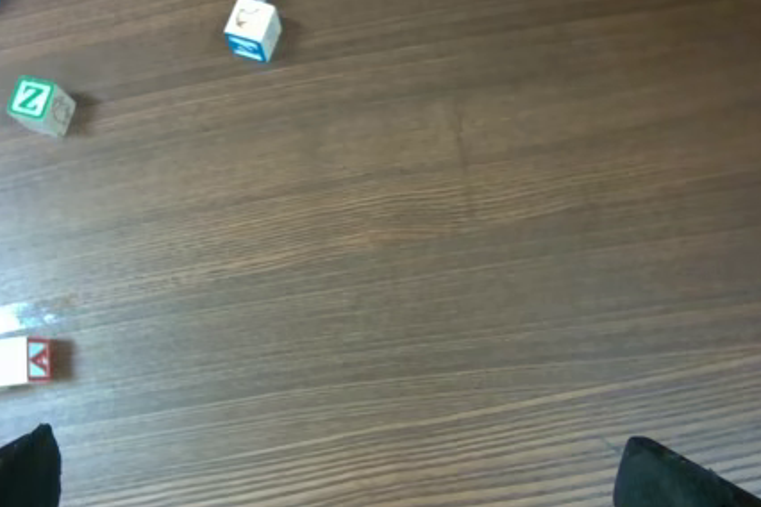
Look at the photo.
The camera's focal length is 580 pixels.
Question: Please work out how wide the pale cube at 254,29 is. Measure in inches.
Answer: 1.5 inches

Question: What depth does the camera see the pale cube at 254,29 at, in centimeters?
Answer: 41.5 centimeters

